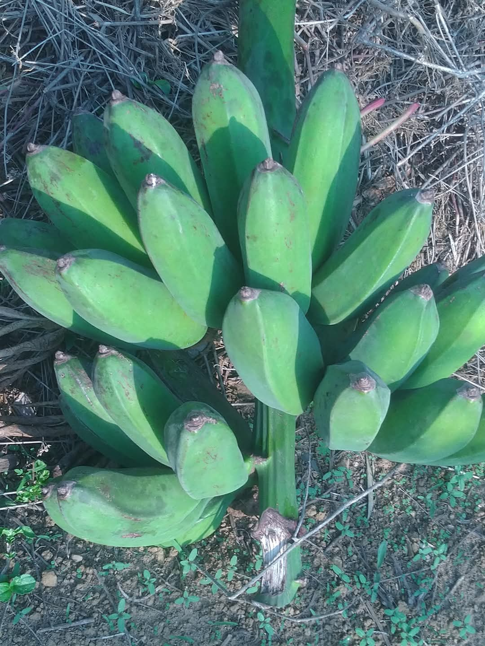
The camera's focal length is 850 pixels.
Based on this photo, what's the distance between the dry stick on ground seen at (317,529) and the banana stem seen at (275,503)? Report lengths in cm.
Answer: Around 3.1 centimeters.
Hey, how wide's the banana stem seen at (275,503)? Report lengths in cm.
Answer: Something like 2.3 centimeters.
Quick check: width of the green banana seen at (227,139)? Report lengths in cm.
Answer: Probably around 4.5 centimeters.
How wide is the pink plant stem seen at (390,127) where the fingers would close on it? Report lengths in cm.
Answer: 0.5 centimeters wide.
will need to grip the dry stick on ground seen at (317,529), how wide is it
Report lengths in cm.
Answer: About 0.4 centimeters across.
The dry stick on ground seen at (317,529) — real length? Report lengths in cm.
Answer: 13.9 centimeters, roughly.
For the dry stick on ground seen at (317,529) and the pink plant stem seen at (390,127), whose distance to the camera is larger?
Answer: Looks like the pink plant stem.
